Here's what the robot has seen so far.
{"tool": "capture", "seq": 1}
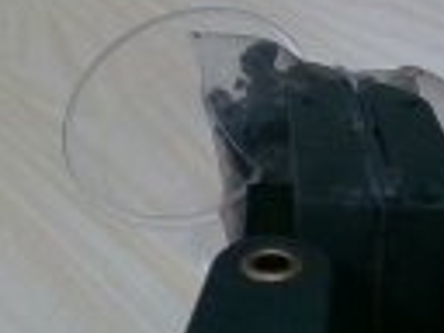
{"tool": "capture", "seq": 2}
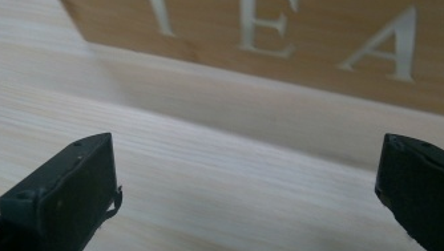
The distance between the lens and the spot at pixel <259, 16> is 12.2 centimetres.
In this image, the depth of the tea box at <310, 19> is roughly 11.5 centimetres.
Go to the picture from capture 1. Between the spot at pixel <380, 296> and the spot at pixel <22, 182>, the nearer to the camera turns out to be the spot at pixel <380, 296>.
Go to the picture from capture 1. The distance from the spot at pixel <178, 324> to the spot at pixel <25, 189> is 9.2 centimetres.
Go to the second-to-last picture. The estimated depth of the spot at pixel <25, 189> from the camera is 32.3 centimetres.
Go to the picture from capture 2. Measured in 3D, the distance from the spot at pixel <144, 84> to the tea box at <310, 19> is 9.4 centimetres.
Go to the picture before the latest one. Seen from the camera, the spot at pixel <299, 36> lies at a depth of 33.0 centimetres.
